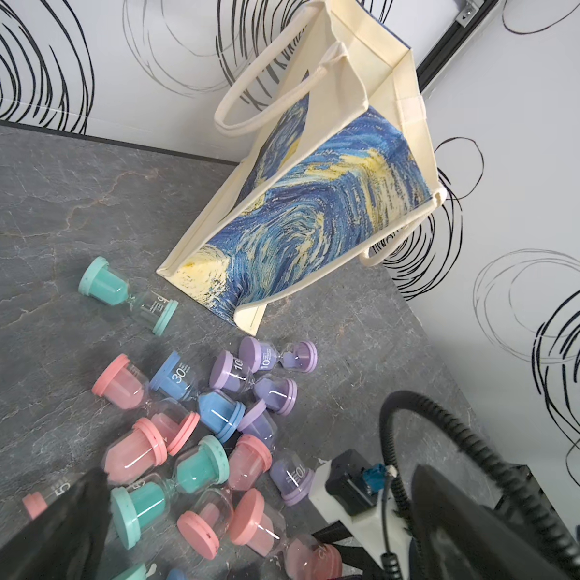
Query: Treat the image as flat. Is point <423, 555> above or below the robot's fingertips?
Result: below
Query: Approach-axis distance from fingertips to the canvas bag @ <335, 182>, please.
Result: 0.289 metres
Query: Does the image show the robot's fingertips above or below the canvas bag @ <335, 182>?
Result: below
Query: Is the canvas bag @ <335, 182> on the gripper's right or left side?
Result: right
